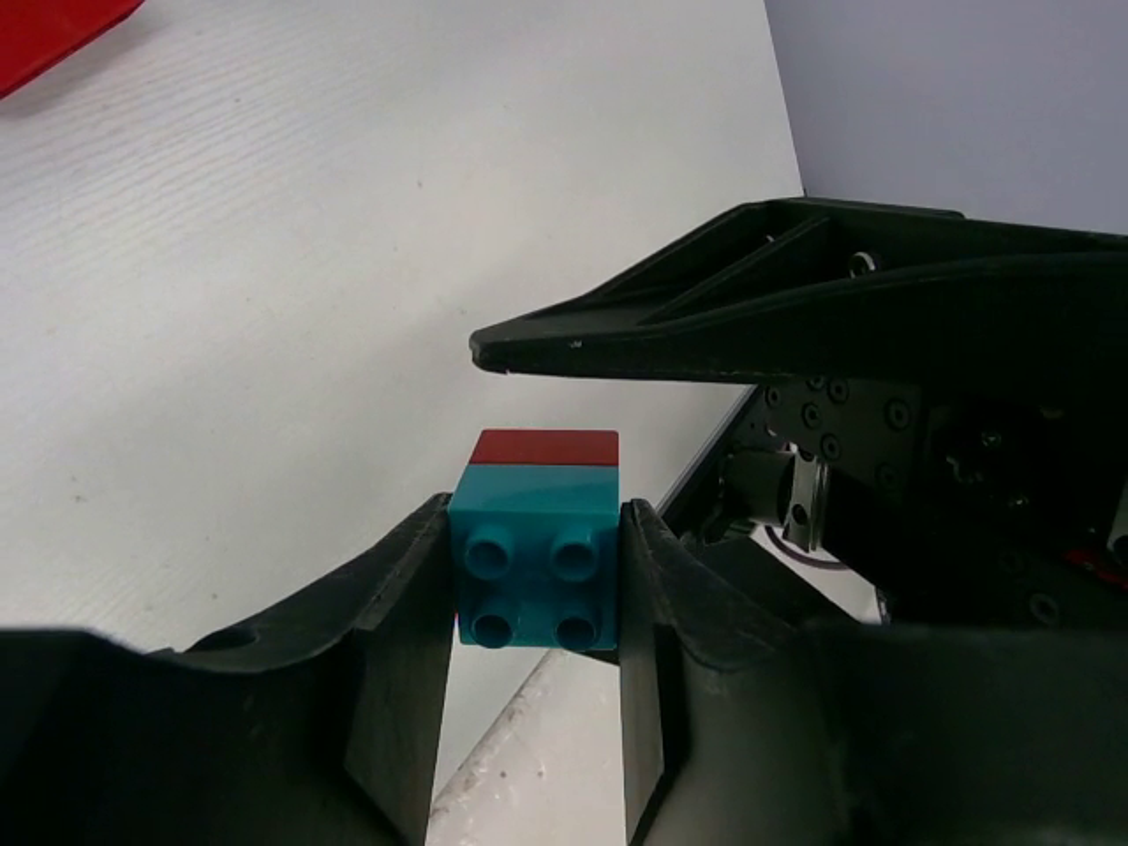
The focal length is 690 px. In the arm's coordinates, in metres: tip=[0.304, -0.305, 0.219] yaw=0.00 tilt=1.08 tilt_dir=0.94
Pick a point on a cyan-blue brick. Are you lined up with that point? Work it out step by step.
Cyan-blue brick: pixel (534, 529)
Going straight down, the gripper lands at: (191, 443)
Gap right in the image ~ -0.017 m (as if seen from straight overhead; perspective puts the point's pixel right of the landing spot)
Gap up in the image ~ 0.002 m
Image right, in the arm's axes = (cos(yaw), sin(yaw)) = (cos(0.00), sin(0.00)) = (1.000, 0.000)
Image up, in the arm's axes = (-sin(yaw), cos(yaw)) = (0.000, 1.000)
Move = gap right * image right + gap up * image up = -0.017 * (1.000, 0.000) + 0.002 * (0.000, 1.000) = (-0.017, 0.002) m
New position = tip + move = (0.304, -0.305) + (-0.017, 0.002) = (0.287, -0.303) m
Length of the move = sqrt((-0.017)**2 + 0.002**2) = 0.017 m
Lined up (within 0.02 m)? 0.017 < 0.02, so yes
